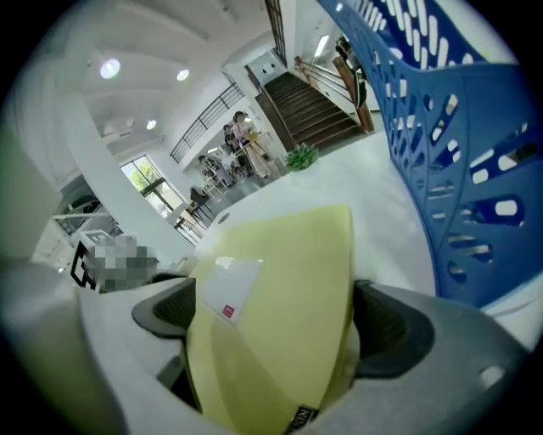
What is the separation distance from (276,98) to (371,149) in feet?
15.240

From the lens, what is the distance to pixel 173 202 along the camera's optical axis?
629.3cm

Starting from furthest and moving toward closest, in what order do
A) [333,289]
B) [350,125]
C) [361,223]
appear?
[350,125]
[361,223]
[333,289]

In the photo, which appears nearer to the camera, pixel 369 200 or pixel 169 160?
pixel 369 200

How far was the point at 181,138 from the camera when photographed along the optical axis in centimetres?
547.0

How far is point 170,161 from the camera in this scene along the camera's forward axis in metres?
6.010

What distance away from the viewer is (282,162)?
2388 mm

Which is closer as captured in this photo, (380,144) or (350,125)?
(380,144)

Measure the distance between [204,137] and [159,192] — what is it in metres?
3.881

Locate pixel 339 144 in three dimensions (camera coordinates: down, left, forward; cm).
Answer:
(-121.4, -109.1, 179.8)

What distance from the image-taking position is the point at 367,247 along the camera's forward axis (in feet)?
0.358

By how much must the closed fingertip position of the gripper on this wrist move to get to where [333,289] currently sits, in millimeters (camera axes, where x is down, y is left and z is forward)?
(-3, -50, -28)

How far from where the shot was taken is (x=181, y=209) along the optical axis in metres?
2.732

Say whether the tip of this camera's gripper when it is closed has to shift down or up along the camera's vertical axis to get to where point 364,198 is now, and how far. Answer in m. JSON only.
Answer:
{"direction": "up", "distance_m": 0.081}

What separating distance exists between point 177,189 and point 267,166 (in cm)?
673.0

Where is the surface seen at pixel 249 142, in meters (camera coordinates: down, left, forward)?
(-1.122, 0.358, 1.702)

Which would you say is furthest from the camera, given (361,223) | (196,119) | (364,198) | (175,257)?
(196,119)

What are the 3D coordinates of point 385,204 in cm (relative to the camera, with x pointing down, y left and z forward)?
(-1.8, -13.8, 12.7)

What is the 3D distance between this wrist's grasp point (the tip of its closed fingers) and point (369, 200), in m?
0.160

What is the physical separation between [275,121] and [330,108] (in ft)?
4.552

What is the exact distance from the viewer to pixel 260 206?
351mm

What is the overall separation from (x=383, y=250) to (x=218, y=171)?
514.5 cm

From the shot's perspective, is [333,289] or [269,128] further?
[269,128]

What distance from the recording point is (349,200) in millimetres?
168

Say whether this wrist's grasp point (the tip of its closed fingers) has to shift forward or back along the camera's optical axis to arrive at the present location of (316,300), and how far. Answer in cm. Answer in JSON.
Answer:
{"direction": "back", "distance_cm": 2.7}

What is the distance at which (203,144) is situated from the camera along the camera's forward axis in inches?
226.29

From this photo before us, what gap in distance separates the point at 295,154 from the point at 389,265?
0.221 meters
